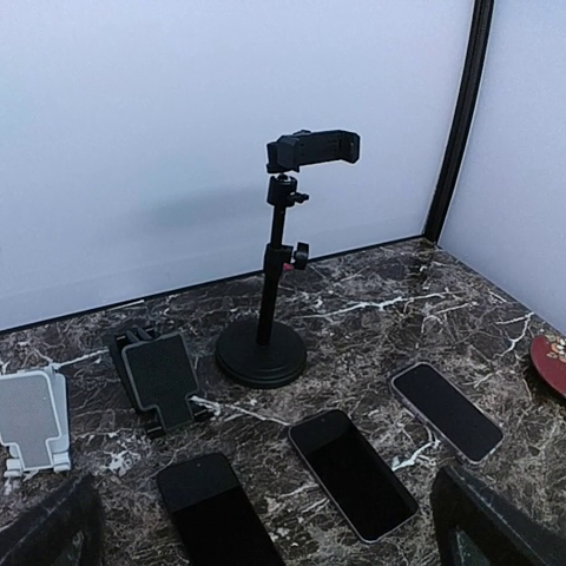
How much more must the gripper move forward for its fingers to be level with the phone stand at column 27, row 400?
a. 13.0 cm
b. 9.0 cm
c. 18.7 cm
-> c.
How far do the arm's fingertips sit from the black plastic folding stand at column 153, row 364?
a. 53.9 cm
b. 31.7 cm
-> b.
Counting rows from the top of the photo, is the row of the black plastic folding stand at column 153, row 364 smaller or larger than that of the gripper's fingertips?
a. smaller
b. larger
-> a.
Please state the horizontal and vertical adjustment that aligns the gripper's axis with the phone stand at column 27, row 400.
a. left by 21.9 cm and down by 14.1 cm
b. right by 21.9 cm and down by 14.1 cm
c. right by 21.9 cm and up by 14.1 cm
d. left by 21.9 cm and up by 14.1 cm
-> a.
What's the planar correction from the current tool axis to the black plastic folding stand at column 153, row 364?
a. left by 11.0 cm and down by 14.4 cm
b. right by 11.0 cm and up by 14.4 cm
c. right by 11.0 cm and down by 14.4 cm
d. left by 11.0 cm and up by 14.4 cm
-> a.
